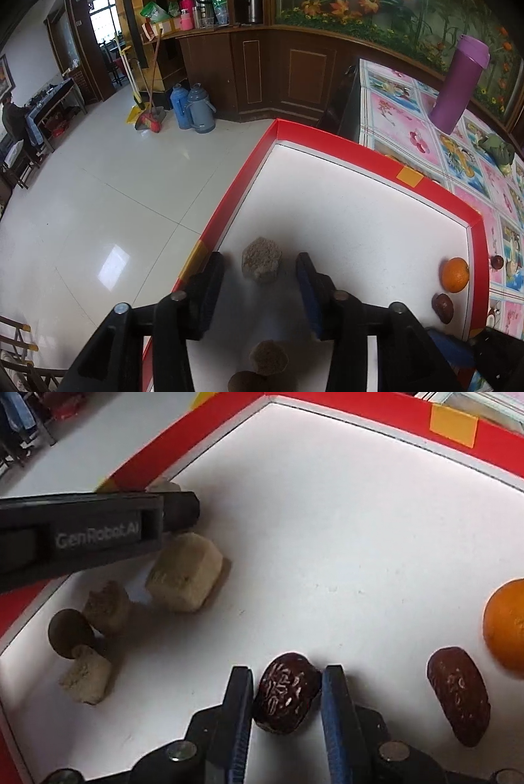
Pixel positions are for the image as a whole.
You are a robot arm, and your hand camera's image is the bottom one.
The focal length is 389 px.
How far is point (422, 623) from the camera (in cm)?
13.6
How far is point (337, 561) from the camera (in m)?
0.160
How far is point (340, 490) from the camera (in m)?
0.183
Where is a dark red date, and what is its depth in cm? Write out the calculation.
Position in the image: (286, 694)
Edge pixels: (269, 731), (306, 656)
Size in the image = √((306 - 269)² + (731 - 656)²) = 84 px
Real size ≈ 2.7 cm
Depth = focal length × real size / size in the image = 389 × 2.7 / 84 = 12.5 cm
